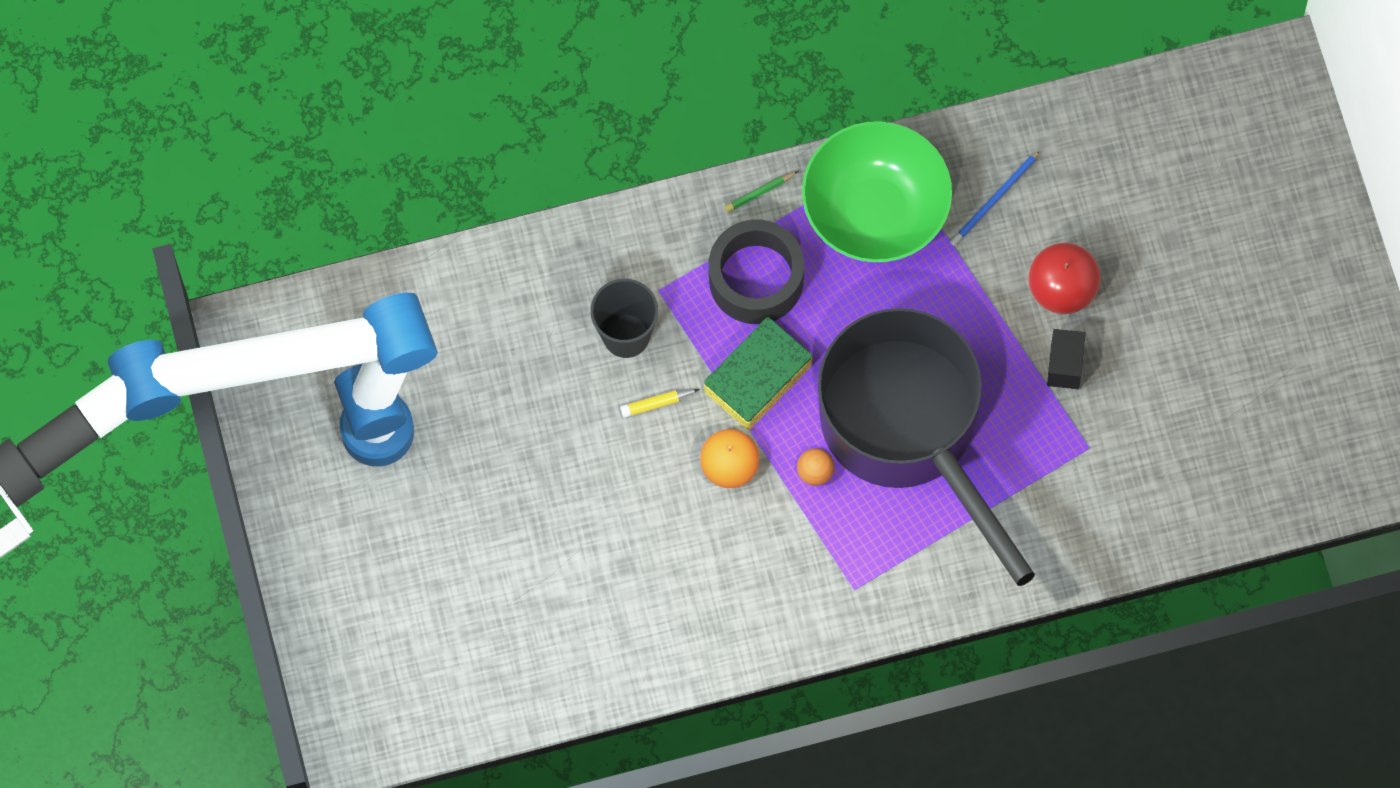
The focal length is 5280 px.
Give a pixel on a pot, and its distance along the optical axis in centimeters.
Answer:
[908,411], 557.1 centimeters

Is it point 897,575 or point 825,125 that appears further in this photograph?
point 825,125

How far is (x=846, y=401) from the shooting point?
557.5 centimetres

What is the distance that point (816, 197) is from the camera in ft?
18.45

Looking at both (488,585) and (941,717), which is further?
(488,585)

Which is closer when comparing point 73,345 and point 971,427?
point 971,427

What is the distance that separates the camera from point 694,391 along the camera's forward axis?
18.302 feet

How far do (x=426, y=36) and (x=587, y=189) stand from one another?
0.959 feet

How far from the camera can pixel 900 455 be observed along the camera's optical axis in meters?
5.56

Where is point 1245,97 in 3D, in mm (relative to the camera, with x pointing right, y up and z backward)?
(587, 319, -5682)

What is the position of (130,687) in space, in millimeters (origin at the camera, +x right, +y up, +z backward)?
(-694, -358, -6431)

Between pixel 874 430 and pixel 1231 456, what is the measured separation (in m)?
0.38

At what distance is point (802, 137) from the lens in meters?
6.64

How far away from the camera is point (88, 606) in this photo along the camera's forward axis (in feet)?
21.21

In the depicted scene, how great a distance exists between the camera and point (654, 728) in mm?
6407

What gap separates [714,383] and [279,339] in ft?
1.62

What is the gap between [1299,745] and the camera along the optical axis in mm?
5722

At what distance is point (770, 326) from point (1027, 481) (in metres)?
0.32

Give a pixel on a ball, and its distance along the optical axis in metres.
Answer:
(815,467), 5.516 metres
